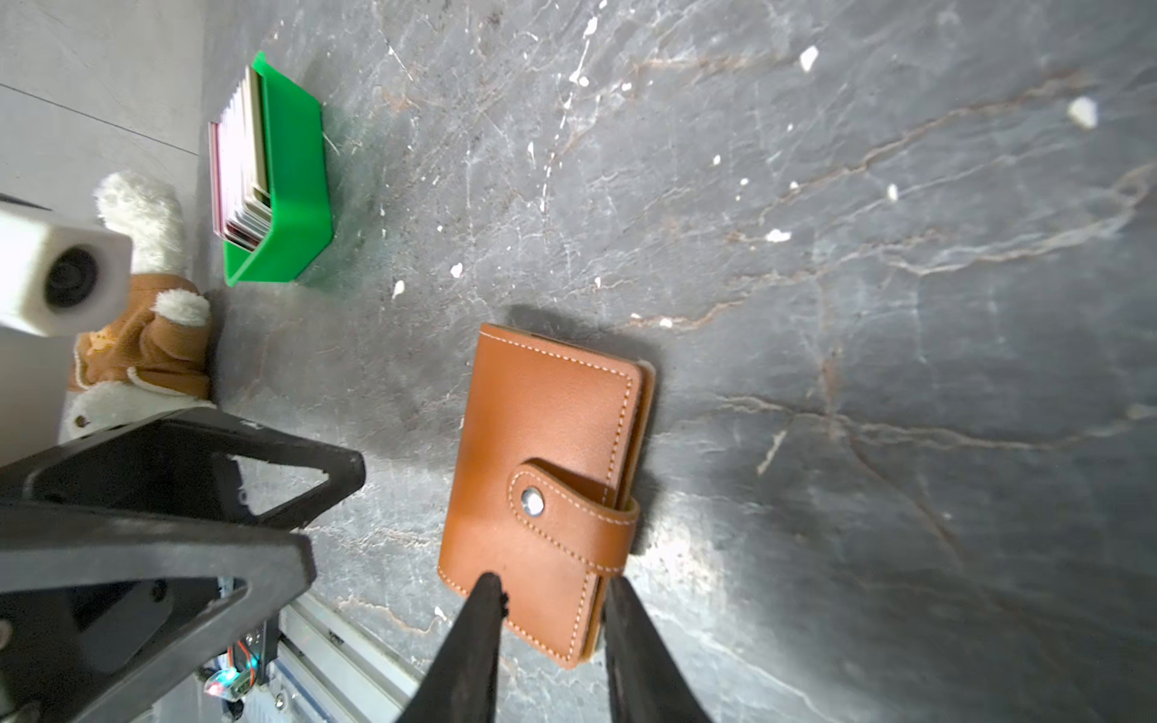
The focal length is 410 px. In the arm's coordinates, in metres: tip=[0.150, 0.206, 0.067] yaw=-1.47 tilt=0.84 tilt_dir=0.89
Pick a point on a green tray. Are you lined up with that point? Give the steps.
Green tray: pixel (300, 188)
Spot straight below the gripper: (635, 541)
Offset right in the image ≈ -0.234 m
Offset up in the image ≈ 0.175 m
Image right, in the arm's axes = (cos(yaw), sin(yaw)) = (cos(-1.47), sin(-1.47)) = (0.101, -0.995)
Image up, in the arm's axes = (-sin(yaw), cos(yaw)) = (0.995, 0.101)
Move = offset right × image right + offset up × image up = -0.234 × (0.101, -0.995) + 0.175 × (0.995, 0.101) = (0.150, 0.251) m
Target = tip + move = (0.150, 0.206) + (0.150, 0.251) = (0.300, 0.457) m
Distance to move = √(0.150² + 0.251²) = 0.292 m
Lined up (within 0.02 m)? 0.292 ≥ 0.02, so no
